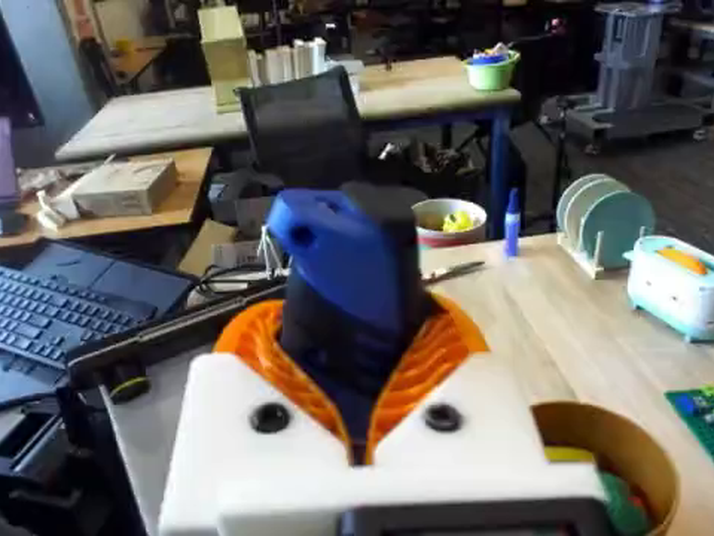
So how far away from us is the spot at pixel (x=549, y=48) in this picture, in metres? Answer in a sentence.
In this image, the depth of the spot at pixel (x=549, y=48) is roughly 4.15 metres.

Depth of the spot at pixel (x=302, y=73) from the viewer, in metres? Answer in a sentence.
The distance from the camera to the spot at pixel (x=302, y=73) is 2.57 metres.

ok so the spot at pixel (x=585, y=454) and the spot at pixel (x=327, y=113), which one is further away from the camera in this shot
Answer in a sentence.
Of the spot at pixel (x=585, y=454) and the spot at pixel (x=327, y=113), the camera is farther from the spot at pixel (x=327, y=113).

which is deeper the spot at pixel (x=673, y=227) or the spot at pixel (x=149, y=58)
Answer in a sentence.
Between the spot at pixel (x=673, y=227) and the spot at pixel (x=149, y=58), the more distant from the lens is the spot at pixel (x=149, y=58).

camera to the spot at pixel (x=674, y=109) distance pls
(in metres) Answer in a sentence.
The distance from the camera to the spot at pixel (x=674, y=109) is 4.08 metres.

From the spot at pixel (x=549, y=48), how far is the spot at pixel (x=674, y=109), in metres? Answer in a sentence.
distance from the spot at pixel (x=549, y=48) to the spot at pixel (x=674, y=109) is roughly 1.03 metres

